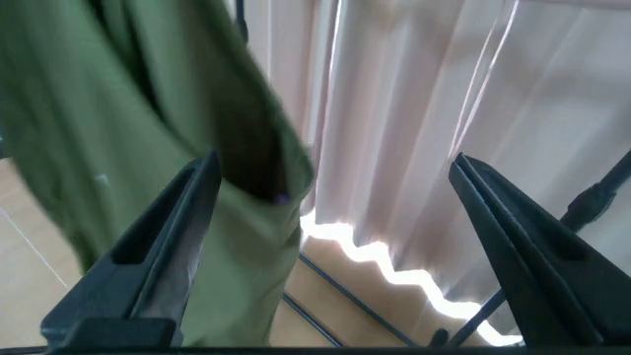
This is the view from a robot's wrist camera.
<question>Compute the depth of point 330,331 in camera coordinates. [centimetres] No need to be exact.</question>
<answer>100</answer>
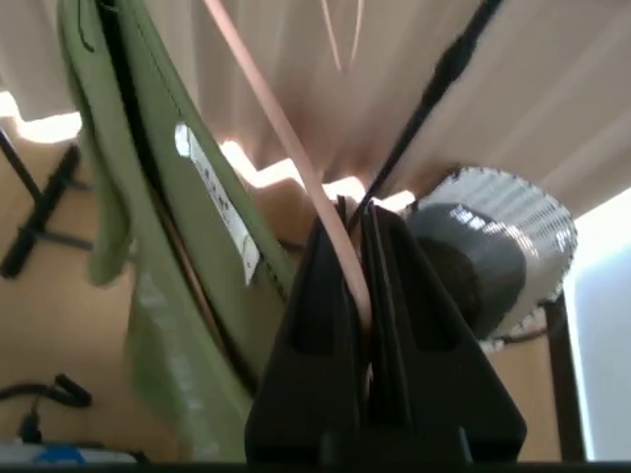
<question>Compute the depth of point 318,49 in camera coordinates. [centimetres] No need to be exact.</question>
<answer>84</answer>
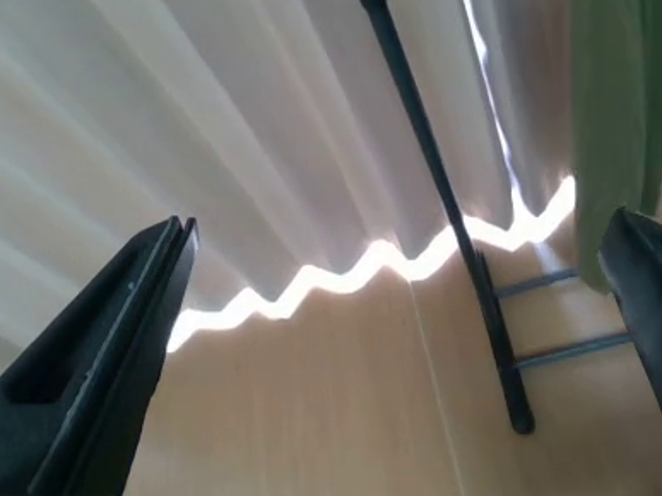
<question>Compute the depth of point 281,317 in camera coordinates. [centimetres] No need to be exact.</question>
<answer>131</answer>
